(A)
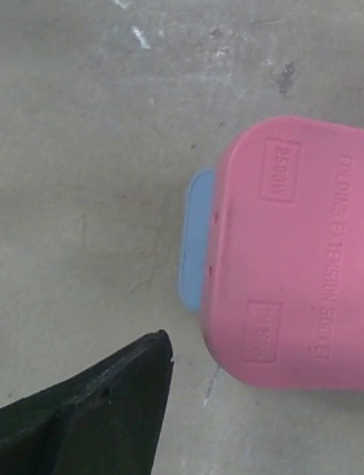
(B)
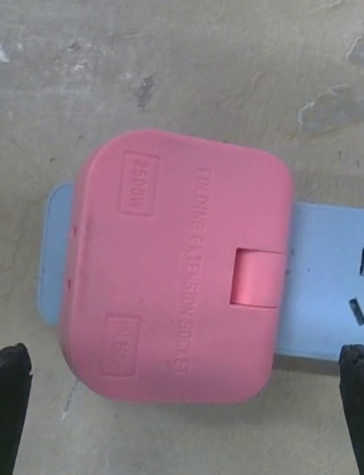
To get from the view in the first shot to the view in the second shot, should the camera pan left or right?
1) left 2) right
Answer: 2
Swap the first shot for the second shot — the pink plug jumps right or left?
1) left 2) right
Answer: 1
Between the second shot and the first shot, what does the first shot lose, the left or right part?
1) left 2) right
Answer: 2
